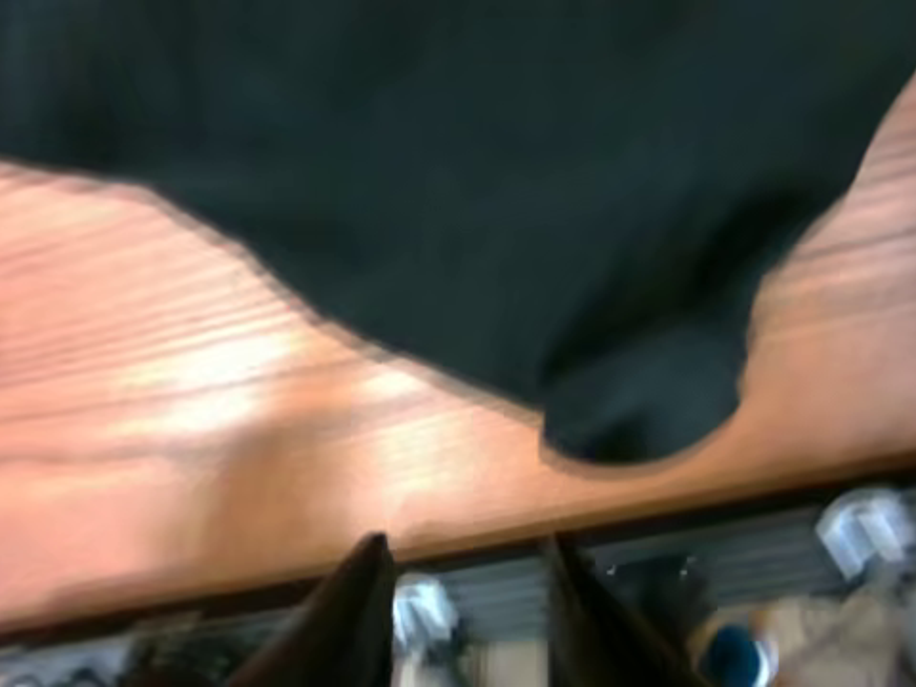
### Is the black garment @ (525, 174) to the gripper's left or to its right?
Right

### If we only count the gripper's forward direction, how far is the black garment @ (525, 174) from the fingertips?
Around 14.2 cm

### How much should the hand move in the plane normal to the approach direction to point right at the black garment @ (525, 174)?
1.8 cm to the right / 3.2 cm up

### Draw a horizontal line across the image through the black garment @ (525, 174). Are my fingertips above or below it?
Below

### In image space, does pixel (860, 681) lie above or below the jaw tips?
Below

